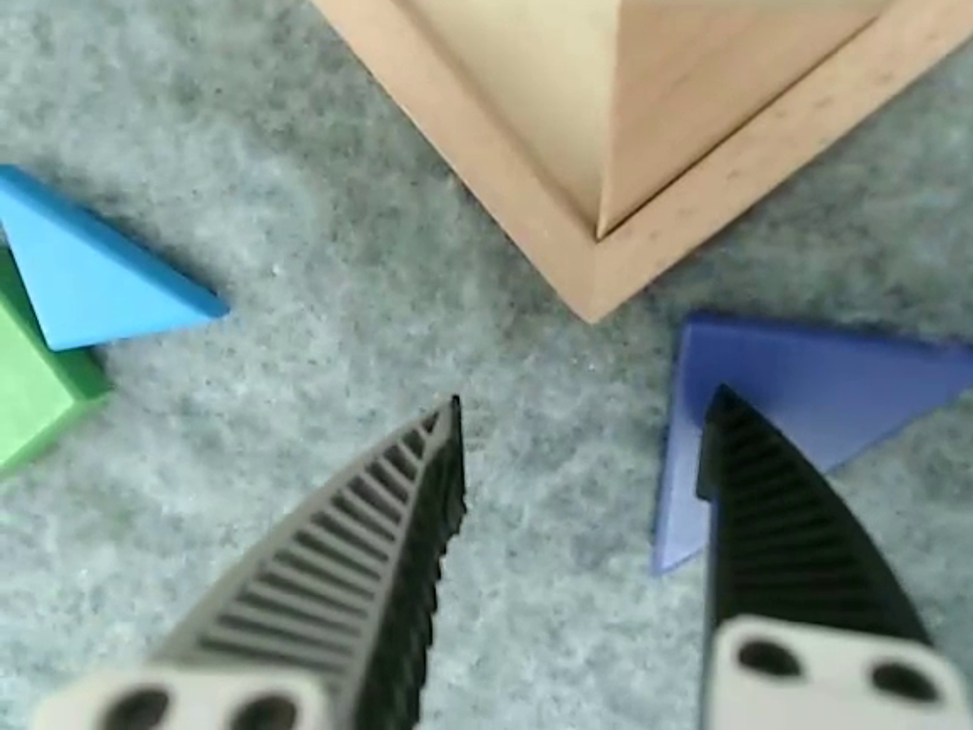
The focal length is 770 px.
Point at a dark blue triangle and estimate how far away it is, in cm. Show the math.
Pixel: (828, 394)
Edge pixels: (740, 316), (831, 469)
Size in pixels = sqrt((831 - 740)**2 + (469 - 316)**2) = 178 px
Physical size ~ 2.9 cm
Depth = focal length * physical size / size in pixels = 770 * 2.9 / 178 = 12.5 cm
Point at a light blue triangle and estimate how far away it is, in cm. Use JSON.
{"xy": [85, 266], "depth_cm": 12.6}
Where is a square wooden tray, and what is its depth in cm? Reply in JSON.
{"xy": [509, 191], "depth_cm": 11.0}
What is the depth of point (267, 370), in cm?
13.4
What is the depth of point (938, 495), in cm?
12.6
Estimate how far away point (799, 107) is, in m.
0.102
